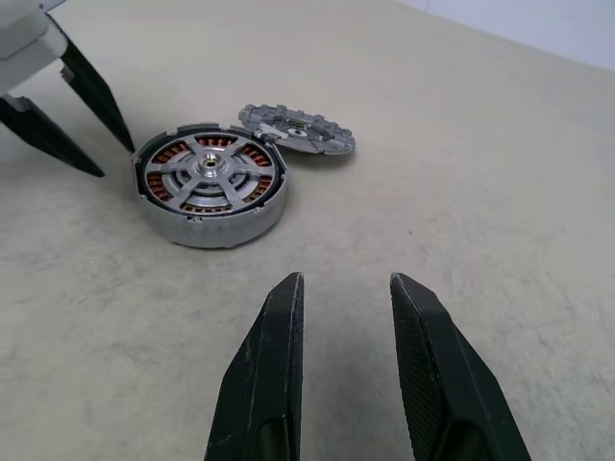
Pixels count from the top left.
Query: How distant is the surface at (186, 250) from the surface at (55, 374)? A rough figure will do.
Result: 8 cm
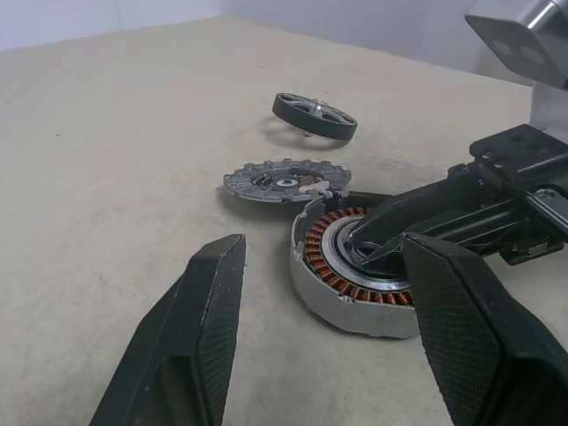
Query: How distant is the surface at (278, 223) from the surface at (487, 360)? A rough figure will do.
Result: 17 cm
